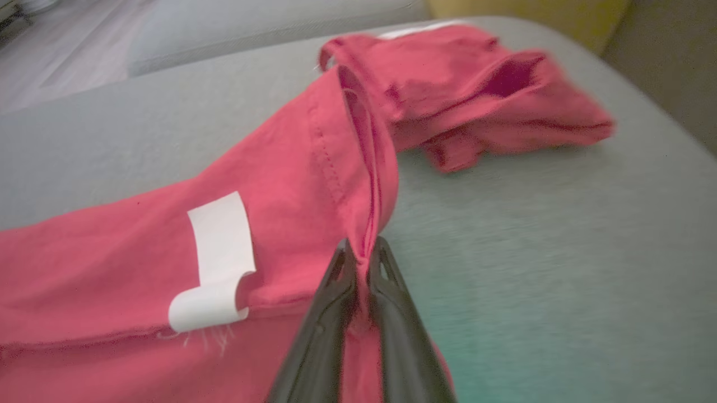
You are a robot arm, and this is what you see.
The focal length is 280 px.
Prompt: Please tell me the depth of point column 311, row 36 as seen from the camera.
Response: Looks like 0.445 m.

Prompt: Camera distance of point column 535, row 245?
Response: About 0.151 m from the camera.

Prompt: Taking depth into account, what's the distance between point column 311, row 36 and point column 535, row 245?
Response: That's roughly 0.468 m.

